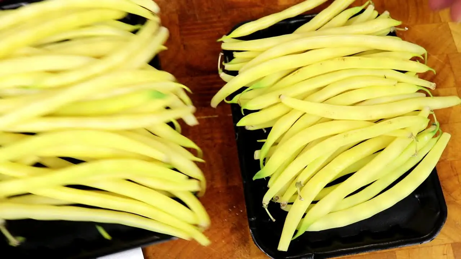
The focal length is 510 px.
the yellow wax bean at (327, 81) distance from viewpoint	343 mm.
the spot at pixel (40, 101) / the yellow wax bean at (327, 81) distance	183 mm.
Distance (the spot at pixel (232, 3), the spot at pixel (15, 187))	222 mm.
the spot at pixel (232, 3) rearward offset from the spot at pixel (15, 187)	118 mm.
the spot at pixel (40, 101) depth from viewpoint	296 mm.
